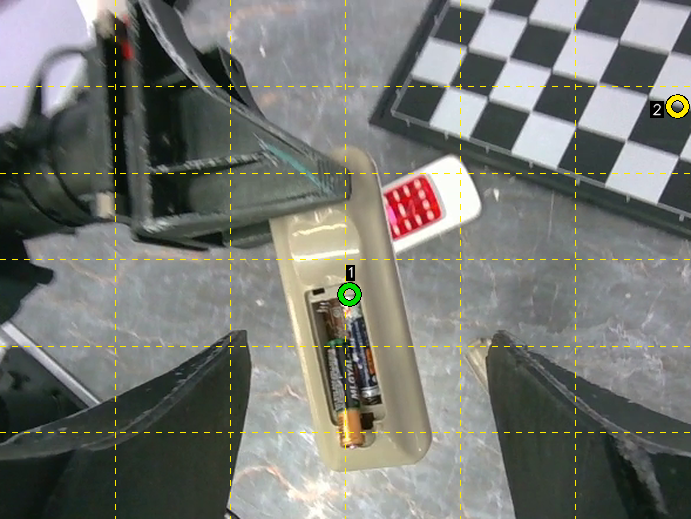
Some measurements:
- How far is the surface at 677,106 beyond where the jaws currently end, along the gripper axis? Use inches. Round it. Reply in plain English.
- Only counting the approach direction, the surface at 677,106 is forward of the fingertip plane by 9 in.
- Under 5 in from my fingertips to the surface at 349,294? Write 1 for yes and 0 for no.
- 1
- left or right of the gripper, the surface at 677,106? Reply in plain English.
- Relative to the end effector, the surface at 677,106 falls on the right.
